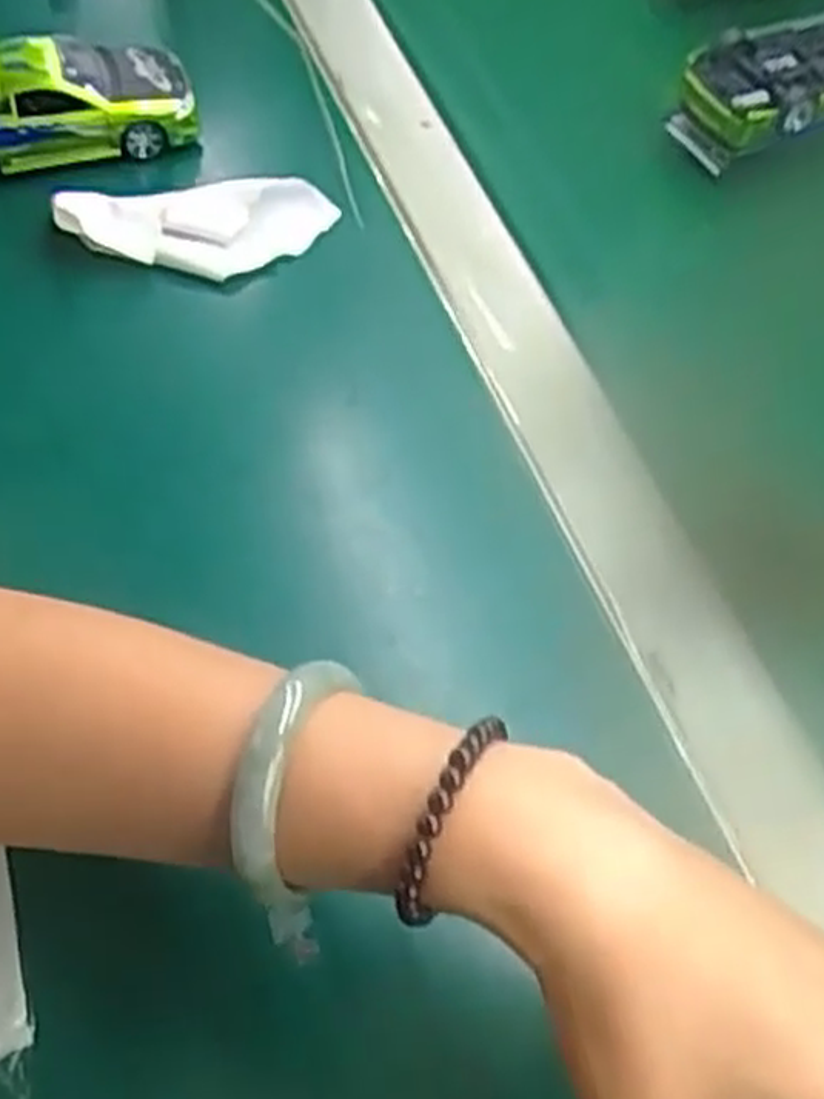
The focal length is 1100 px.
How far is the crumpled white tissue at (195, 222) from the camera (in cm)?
47.0
